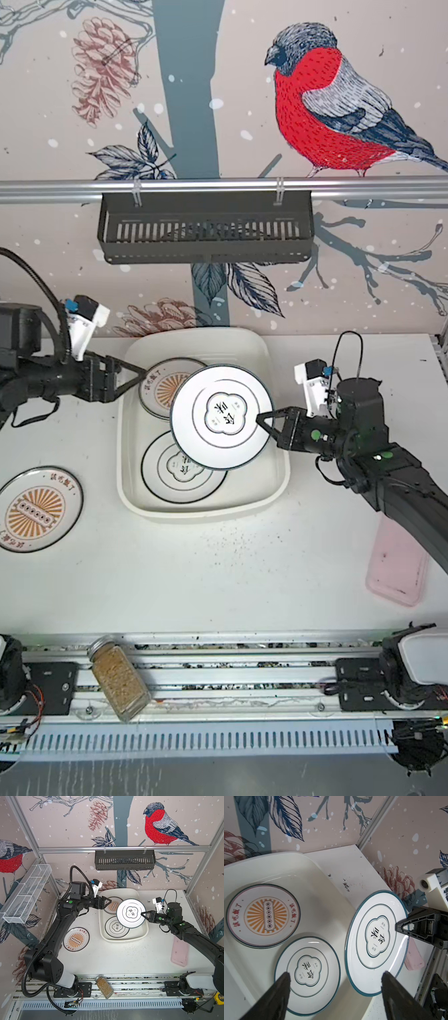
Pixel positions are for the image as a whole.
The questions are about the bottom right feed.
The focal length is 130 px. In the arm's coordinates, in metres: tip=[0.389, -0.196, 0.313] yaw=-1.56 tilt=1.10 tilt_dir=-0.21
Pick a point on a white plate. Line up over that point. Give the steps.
White plate: at (376, 943)
Going straight down, the gripper lands at: (287, 991)
Gap right in the picture ≈ 0.125 m
Gap up in the picture ≈ 0.067 m
Picture right, in the arm's axes = (cos(yaw), sin(yaw)) = (cos(-1.56), sin(-1.56)) = (0.011, -1.000)
Picture up, in the arm's axes = (-sin(yaw), cos(yaw)) = (1.000, 0.011)
Move = gap right × picture right + gap up × picture up = 0.125 × (0.011, -1.000) + 0.067 × (1.000, 0.011) = (0.068, -0.124) m
New position = tip + move = (0.389, -0.196) + (0.068, -0.124) = (0.457, -0.320) m
Length of the move = √(0.068² + (-0.124)²) = 0.141 m
Lined up to begin with (within 0.02 m)? 0.141 ≥ 0.02, so no
